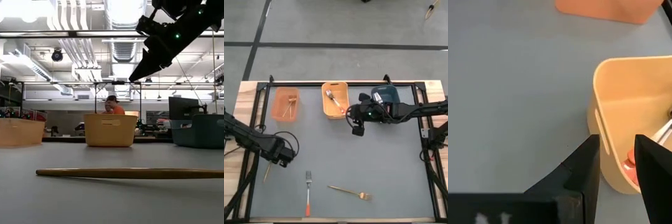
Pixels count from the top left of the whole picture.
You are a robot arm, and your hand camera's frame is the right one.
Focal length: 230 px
1. Depth estimate for the surface at [633, 68], please. Round it.
Maybe 10 in.
2. What is the direct line distance between the surface at [554, 174] and the surface at [470, 55]? Round it.
I'd say 11 in.
3. So is the surface at [528, 54] further from the camera than 20 in, would you say? Return a boolean.
false
4. Depth comparison between the surface at [591, 43] and the surface at [554, 174]: which is farther?
The surface at [591, 43], it's more distant.
